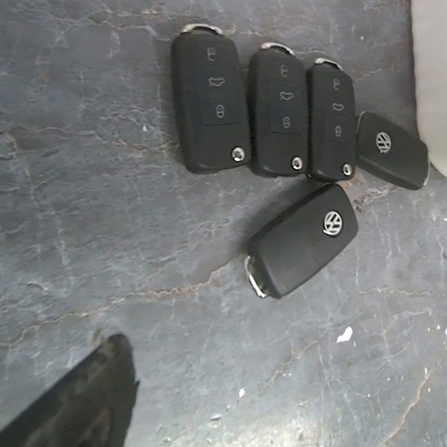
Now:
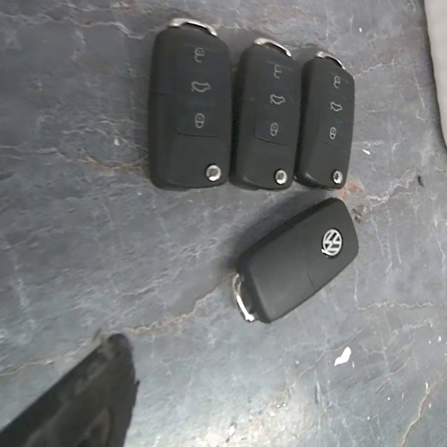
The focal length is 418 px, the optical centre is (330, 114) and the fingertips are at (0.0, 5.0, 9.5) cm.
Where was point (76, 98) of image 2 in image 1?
[111, 89]
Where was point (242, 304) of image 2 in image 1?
[253, 281]
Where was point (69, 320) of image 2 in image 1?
[102, 280]
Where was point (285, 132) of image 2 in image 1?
[297, 125]
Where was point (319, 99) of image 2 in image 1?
[322, 100]
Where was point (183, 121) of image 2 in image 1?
[205, 112]
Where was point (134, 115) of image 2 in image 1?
[160, 106]
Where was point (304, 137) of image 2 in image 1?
[312, 132]
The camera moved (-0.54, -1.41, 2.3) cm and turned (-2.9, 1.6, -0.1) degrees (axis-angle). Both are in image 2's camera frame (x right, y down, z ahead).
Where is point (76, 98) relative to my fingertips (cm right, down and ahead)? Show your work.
In image 1: (111, 89)
Lens distortion: small
With the camera's turn undone = (111, 89) rotated by (2.9, -1.6, 0.1) degrees = (95, 67)
Shift in y = 67 - 98 = -31 px
Pixels from centre = 67 - 114 = -47 px
Depth = (focal length * move down - pixels from centre * move ahead) / shift = (418 * (-1.41) - (-47) * 2.3) / (-31) = (-589.38 - (-108.1)) / (-31) = -481.28 / (-31) = 15.5 cm
Right of the camera = (x - centre x) * depth / focal length = (76 - 330) * 15.5 / 418 = -9.4 cm
Down from the camera = (y - centre y) * depth / focal length = (98 - 114) * 15.5 / 418 = -0.6 cm
Offset = (right, down, depth) - fingertips = (-9.4, -0.6, 15.5) - (0.0, 5.0, 9.5) = (-9.4, -5.6, 6.0) cm
Between the fingers? no
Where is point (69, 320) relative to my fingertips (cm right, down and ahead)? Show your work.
In image 1: (102, 280)
Lens distortion: small
With the camera's turn undone = (102, 280) rotated by (2.9, -1.6, 0.1) degrees = (91, 258)
Shift in y = 258 - 320 = -62 px
Pixels from centre = 258 - 114 = 144 px
Depth = (focal length * move down - pixels from centre * move ahead) / shift = (418 * (-1.41) - 144 * 2.3) / (-62) = (-589.38 - 331.2) / (-62) = -920.58 / (-62) = 14.8 cm
Right of the camera ~ -9.3 cm
Down from the camera ~ 6.8 cm
Offset = (right, down, depth) - fingertips = (-9.3, 6.8, 14.8) - (0.0, 5.0, 9.5) = (-9.3, 1.8, 5.3) cm
Between the fingers? no
